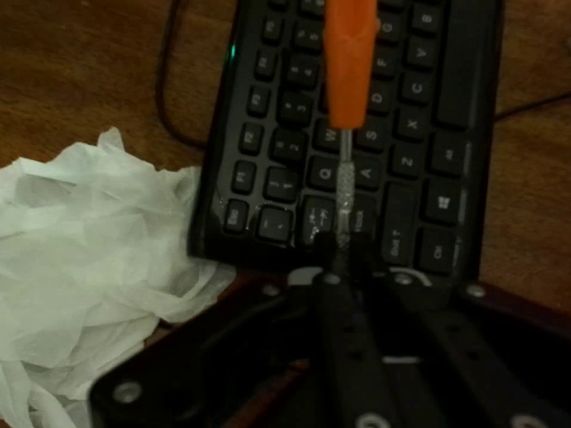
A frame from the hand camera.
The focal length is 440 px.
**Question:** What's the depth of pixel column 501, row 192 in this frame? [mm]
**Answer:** 237 mm

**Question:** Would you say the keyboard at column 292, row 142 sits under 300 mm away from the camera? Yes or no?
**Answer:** Yes

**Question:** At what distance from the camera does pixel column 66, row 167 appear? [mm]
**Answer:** 215 mm

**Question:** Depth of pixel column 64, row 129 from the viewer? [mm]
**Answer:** 222 mm

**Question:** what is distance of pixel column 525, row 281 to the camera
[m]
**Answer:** 0.23 m

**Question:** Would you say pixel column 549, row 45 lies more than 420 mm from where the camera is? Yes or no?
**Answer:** No

